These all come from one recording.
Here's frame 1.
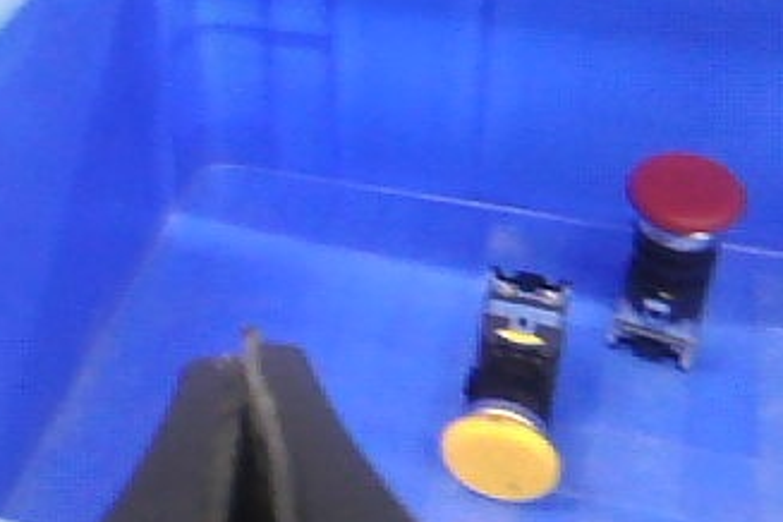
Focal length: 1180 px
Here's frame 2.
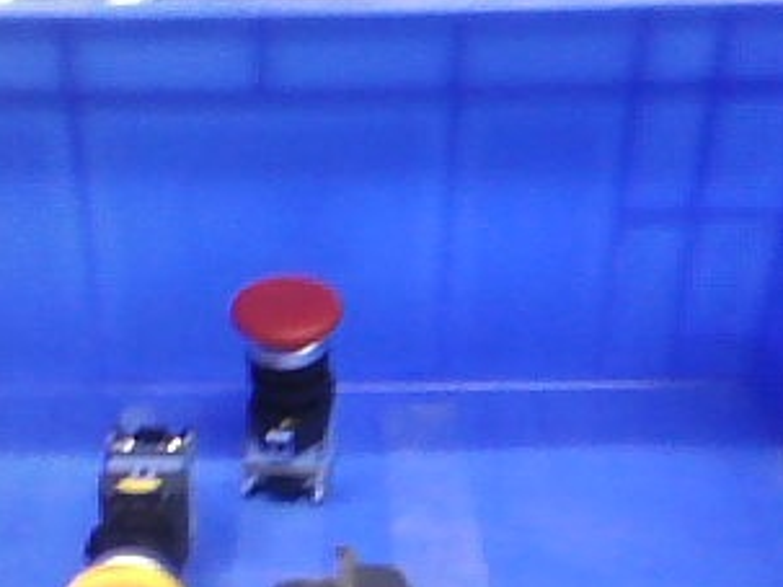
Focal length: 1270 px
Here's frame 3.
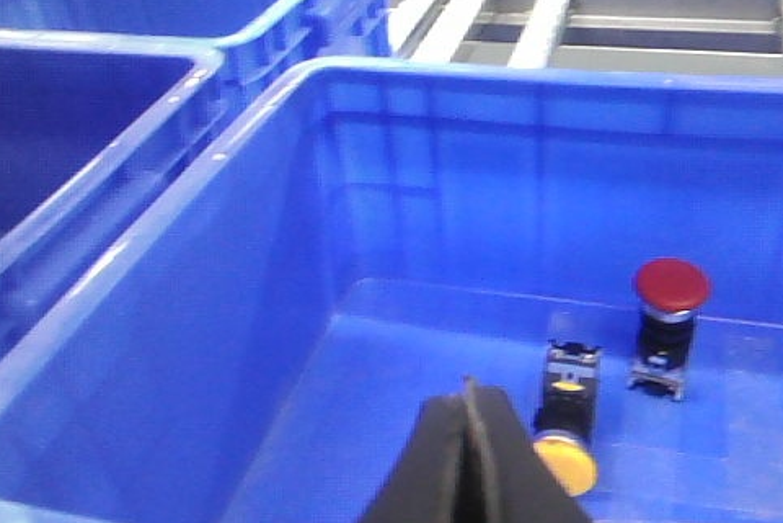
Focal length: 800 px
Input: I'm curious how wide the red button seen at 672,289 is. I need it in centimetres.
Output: 3.8 centimeters
